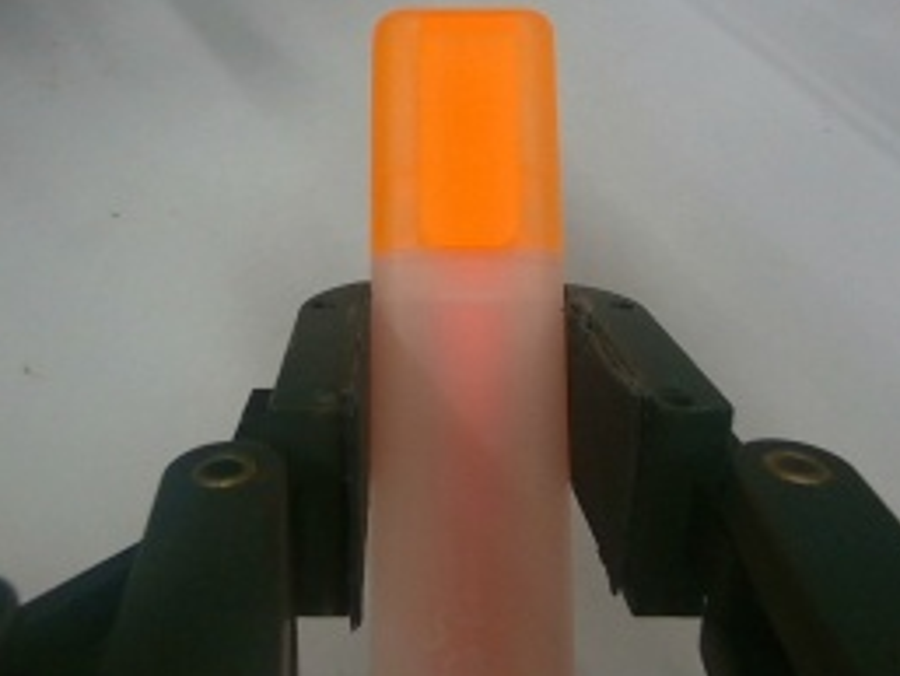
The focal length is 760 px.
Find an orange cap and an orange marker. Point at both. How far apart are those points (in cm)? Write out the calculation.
Orange cap: pixel (467, 194), depth ≈ 9.2 cm
Orange marker: pixel (471, 618), depth ≈ 8.4 cm
Difference in the image plane ≈ 4.8 cm
Depth difference = 9.2 − 8.4 = 0.8 cm
Straight-line distance = √(difference in the image plane² + depth difference²) = √(4.8² + 0.8²) = 4.9 cm
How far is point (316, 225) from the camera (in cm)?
17.8
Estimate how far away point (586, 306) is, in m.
0.10
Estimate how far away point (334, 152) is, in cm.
18.6
